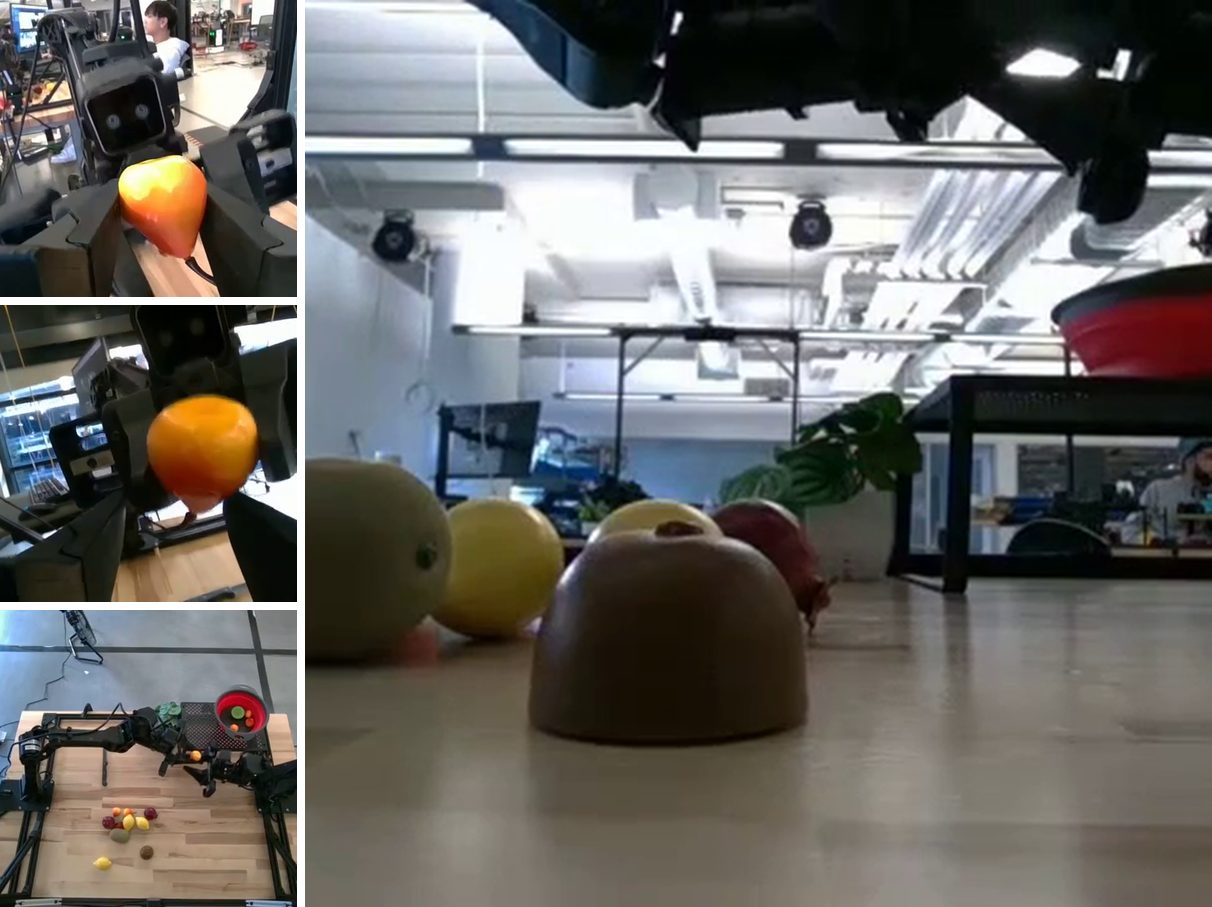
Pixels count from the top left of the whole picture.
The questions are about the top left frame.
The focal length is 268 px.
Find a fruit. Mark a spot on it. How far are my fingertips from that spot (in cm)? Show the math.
Where the fingertips would meet: pixel (161, 197), depth ≈ 11.0 cm
Fruit: pixel (163, 202), depth ≈ 8.4 cm
Forward = object depth − fingertip depth = 8.4 − 11.0 = -2.6 cm
Right of the fingertips ≈ -0.2 cm
Down from the fingertips ≈ -0.3 cm
Distance = √(forward² + right² + down²) = √((-2.6)² + (-0.2)² + (-0.3)²) = 2.6 cm
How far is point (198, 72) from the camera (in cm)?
578.4
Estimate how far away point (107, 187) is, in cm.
9.8
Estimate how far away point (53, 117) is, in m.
1.414
